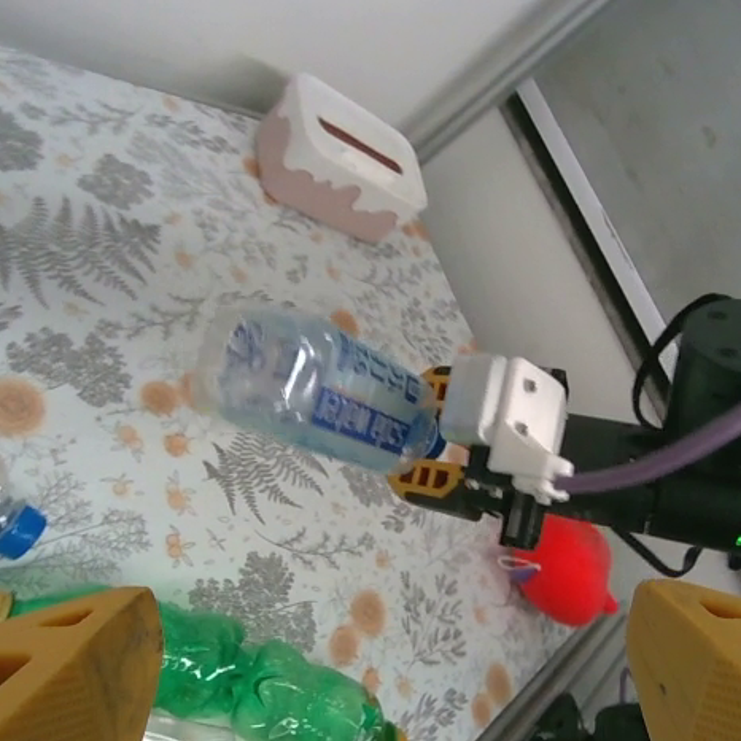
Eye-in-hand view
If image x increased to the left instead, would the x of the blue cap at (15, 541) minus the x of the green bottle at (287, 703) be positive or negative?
positive
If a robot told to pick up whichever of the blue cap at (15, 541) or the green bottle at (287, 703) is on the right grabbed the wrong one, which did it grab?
the blue cap
